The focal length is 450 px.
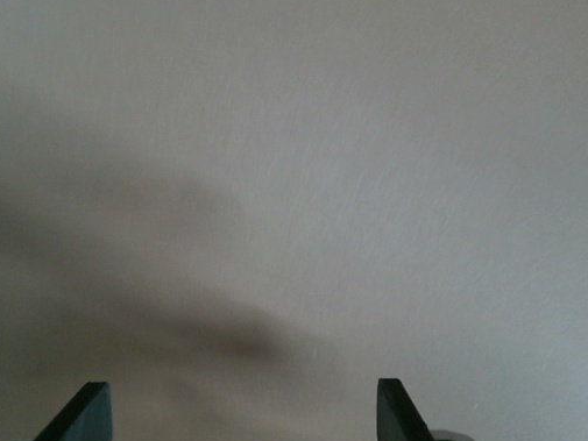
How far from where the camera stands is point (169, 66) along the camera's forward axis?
17.7cm

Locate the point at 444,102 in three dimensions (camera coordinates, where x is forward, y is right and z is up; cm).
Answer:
(20.5, 6.7, 5.3)

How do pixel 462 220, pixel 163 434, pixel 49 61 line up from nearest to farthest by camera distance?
pixel 49 61, pixel 163 434, pixel 462 220

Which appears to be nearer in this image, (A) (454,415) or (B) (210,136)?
(B) (210,136)

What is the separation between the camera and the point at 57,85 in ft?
0.554

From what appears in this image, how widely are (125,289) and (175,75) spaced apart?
89 millimetres

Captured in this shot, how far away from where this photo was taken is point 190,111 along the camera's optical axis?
181 millimetres

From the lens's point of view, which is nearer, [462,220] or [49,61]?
[49,61]

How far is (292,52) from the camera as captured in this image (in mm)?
188

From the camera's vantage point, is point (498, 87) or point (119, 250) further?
point (498, 87)

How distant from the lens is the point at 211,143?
0.604 ft

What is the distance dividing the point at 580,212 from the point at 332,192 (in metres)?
0.128

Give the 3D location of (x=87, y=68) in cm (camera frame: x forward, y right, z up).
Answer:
(17.1, -8.0, 5.9)

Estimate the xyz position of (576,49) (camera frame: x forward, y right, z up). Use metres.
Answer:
(0.217, 0.134, 0.081)

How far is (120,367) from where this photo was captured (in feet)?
0.608

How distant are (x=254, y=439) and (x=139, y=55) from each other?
0.171m

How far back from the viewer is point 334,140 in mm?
196

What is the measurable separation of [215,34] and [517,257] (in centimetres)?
17.3

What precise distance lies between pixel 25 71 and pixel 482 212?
0.204 metres

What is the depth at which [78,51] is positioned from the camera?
16.9 cm

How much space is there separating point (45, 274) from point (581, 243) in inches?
9.77

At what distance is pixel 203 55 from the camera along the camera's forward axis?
0.180 m

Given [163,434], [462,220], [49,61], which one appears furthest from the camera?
[462,220]
